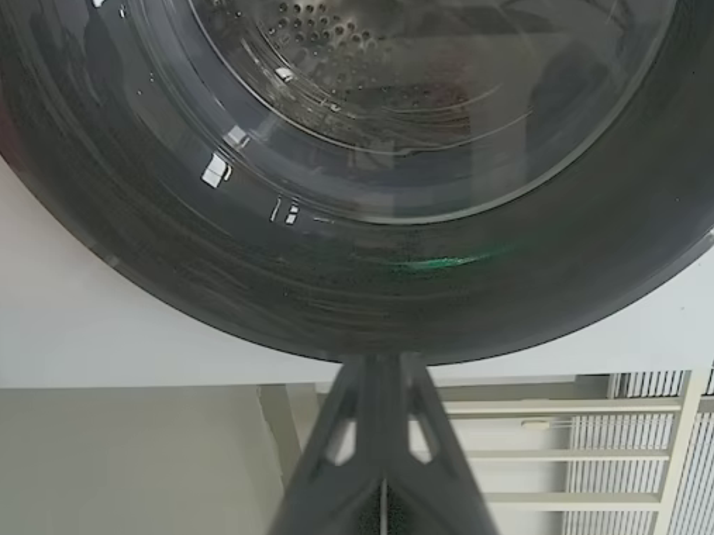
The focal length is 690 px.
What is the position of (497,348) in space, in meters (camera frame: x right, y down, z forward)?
(0.097, 0.056, 0.460)

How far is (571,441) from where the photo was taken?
1860mm

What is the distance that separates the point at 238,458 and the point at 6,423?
2.716 feet

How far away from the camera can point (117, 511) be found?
3.283ft

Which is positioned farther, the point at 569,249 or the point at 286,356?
the point at 286,356

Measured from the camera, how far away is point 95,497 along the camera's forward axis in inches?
37.14

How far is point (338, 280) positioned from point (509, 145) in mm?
140

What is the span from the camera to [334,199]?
468 millimetres

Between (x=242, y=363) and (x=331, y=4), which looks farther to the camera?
(x=242, y=363)

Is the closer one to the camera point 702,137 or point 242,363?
point 702,137

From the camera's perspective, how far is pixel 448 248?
44.6 centimetres

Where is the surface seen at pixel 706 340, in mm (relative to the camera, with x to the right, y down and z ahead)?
(268, 56, 507)

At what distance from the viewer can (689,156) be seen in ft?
1.274

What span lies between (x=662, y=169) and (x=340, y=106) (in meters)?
0.204

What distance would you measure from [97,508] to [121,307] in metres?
0.546

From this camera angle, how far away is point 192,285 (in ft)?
1.506

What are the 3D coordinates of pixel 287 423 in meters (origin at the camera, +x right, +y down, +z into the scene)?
(-0.168, 0.399, 1.721)

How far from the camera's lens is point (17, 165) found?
0.422 m

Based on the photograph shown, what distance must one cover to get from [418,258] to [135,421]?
30.68 inches

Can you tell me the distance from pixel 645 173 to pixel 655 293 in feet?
0.400

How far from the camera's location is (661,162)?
39.6 centimetres
